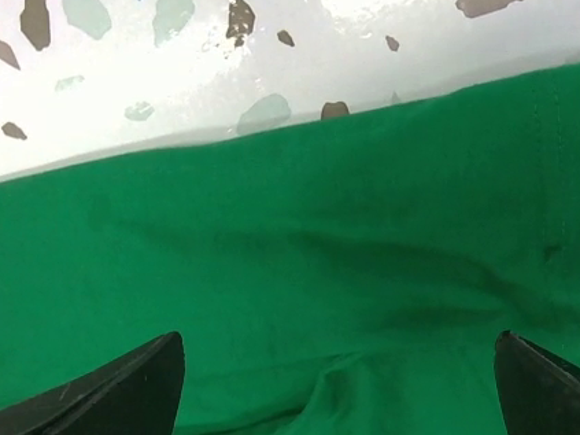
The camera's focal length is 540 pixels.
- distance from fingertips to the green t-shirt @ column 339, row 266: 5.2 cm.
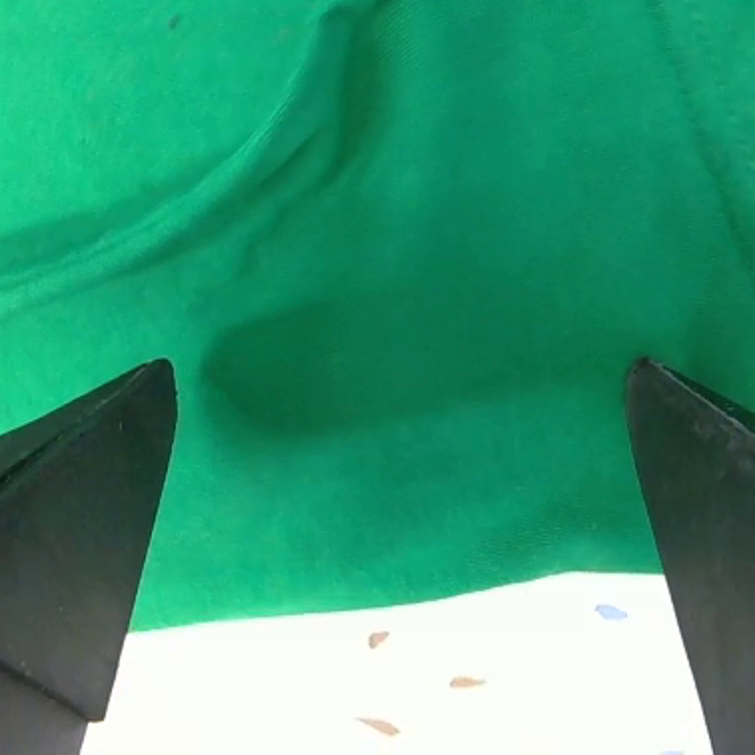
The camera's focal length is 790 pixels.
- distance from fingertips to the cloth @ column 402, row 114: 5.0 cm.
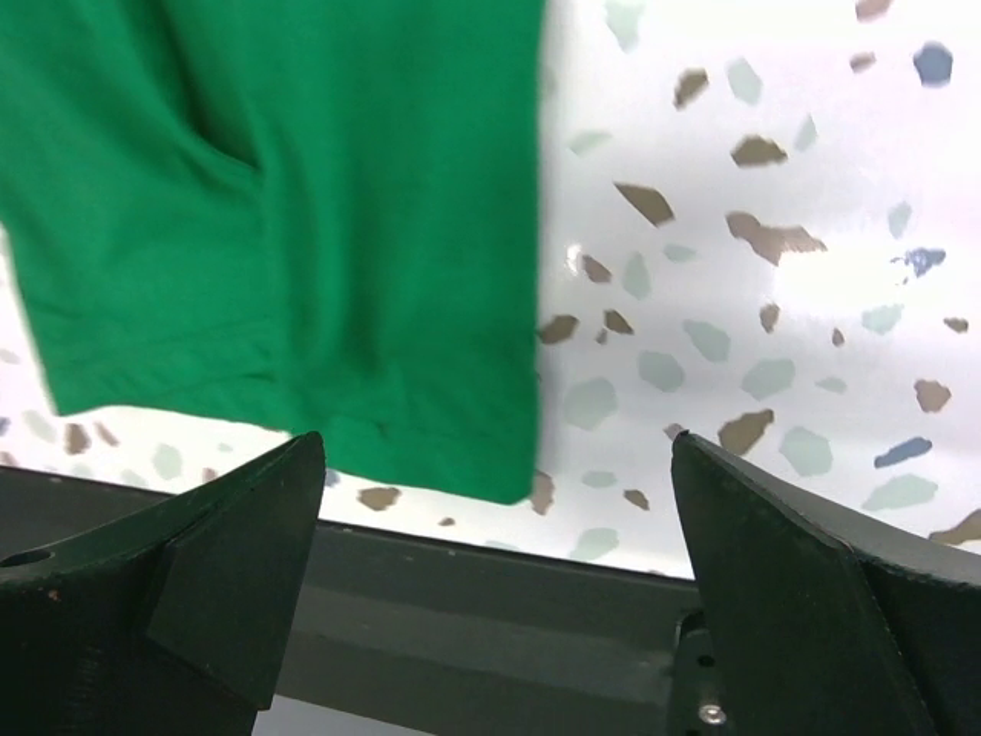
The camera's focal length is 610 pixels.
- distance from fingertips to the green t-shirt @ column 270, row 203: 10.8 cm.
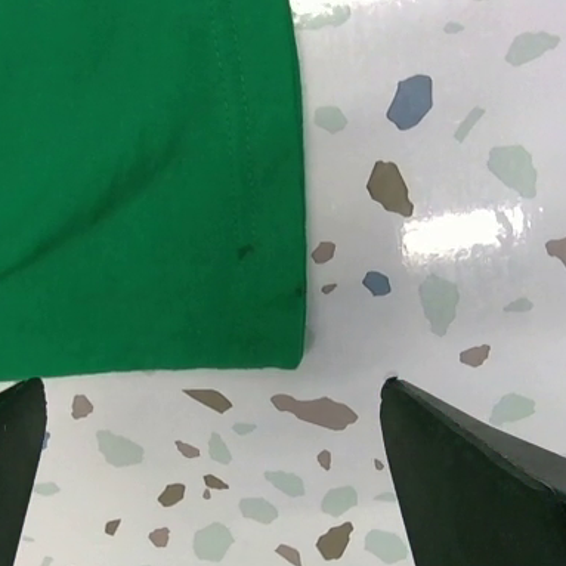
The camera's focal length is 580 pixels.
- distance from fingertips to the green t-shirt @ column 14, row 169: 10.5 cm.
